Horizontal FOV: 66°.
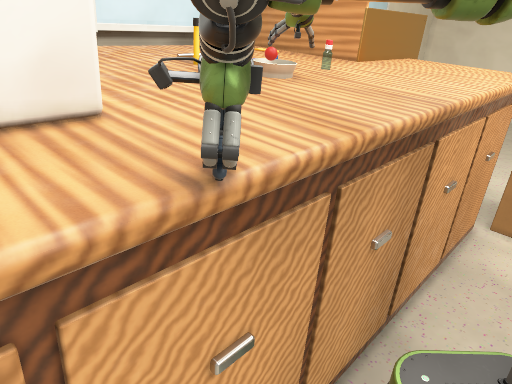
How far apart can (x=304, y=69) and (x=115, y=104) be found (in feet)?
3.068

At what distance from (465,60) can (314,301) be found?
5.801 metres

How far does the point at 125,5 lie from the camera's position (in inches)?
88.20

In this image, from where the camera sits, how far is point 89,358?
1.543ft

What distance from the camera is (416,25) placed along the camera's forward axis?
2.337 metres

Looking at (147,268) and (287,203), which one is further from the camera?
(287,203)

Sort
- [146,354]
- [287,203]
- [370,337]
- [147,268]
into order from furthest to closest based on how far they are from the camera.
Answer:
1. [370,337]
2. [287,203]
3. [146,354]
4. [147,268]

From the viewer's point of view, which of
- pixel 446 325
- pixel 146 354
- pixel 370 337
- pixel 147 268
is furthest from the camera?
pixel 446 325

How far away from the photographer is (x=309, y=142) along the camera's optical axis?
66.6 cm

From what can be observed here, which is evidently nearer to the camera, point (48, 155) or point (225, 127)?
point (225, 127)

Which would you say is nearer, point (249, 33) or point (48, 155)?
point (249, 33)

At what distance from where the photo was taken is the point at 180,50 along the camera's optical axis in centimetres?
183.8

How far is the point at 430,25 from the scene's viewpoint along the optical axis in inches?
225.53

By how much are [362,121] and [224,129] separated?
486 mm

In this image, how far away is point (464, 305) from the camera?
1759 mm

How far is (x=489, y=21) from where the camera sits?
358 millimetres

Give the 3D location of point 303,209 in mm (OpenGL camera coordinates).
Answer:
(89, -33, -736)

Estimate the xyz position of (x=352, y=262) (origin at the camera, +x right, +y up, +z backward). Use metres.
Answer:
(0.252, -0.184, -1.024)

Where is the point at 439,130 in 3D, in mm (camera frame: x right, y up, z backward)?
(578, 194, -1237)

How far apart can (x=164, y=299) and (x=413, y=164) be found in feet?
2.799

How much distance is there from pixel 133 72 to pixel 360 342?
114.7 centimetres

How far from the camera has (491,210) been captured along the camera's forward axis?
2708 millimetres

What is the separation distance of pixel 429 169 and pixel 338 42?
102.3cm
